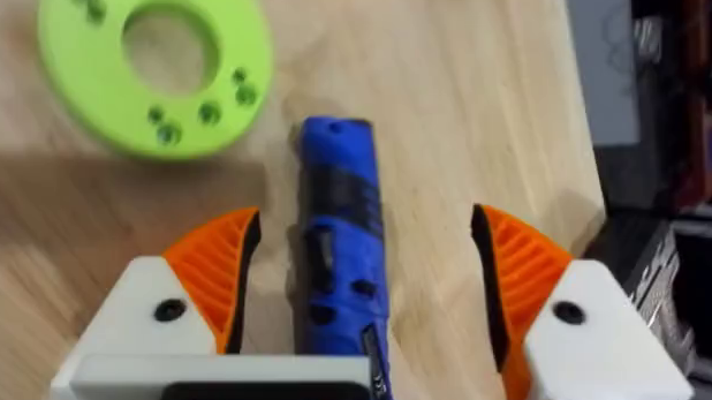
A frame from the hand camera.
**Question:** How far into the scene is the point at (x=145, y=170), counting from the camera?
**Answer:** Approximately 0.187 meters.

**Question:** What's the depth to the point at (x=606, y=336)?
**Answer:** About 0.122 meters.

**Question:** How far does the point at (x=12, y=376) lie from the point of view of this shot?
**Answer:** Somewhere near 0.171 meters.

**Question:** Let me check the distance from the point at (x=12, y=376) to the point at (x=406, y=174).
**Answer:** It's about 0.223 meters.

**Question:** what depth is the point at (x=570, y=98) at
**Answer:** 0.405 meters or so.

